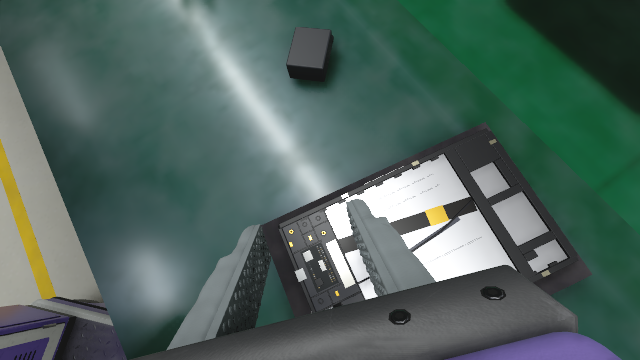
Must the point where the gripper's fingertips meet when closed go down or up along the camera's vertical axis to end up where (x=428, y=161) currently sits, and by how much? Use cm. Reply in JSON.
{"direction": "up", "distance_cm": 4.8}

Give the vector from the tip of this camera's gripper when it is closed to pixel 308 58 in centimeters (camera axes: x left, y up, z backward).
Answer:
(0.4, 15.7, -11.9)

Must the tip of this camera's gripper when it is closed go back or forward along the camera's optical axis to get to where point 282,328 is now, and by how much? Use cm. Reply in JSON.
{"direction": "back", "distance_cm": 11.4}

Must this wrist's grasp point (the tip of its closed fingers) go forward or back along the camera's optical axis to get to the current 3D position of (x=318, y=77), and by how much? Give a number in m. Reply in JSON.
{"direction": "forward", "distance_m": 0.130}

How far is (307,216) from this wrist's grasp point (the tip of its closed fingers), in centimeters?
7.5

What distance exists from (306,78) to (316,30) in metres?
0.050

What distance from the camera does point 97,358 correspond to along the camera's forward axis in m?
0.798

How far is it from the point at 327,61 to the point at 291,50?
0.040m

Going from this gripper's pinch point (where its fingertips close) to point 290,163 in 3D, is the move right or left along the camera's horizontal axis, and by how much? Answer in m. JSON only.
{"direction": "left", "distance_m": 0.023}

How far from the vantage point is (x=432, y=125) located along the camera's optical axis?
29.7cm

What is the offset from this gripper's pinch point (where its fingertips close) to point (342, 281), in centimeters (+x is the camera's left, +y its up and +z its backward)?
(-2.6, -5.2, -5.7)

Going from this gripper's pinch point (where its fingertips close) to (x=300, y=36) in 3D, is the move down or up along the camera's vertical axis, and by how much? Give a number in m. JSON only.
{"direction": "up", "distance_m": 0.184}

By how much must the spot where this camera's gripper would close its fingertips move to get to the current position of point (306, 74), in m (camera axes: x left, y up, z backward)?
(0.007, 0.144, -0.129)

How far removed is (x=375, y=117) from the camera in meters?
0.304

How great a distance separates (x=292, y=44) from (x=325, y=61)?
0.133ft

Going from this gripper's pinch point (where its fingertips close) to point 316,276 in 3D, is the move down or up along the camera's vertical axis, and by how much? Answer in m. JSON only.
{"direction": "down", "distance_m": 0.049}

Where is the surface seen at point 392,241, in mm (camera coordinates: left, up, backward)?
(-29, -25, -117)

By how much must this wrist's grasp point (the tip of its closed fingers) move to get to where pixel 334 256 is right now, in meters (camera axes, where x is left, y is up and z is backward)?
(-0.020, -0.033, -0.063)

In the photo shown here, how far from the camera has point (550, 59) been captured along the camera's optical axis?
30.5cm

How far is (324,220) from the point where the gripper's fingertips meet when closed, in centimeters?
7.4
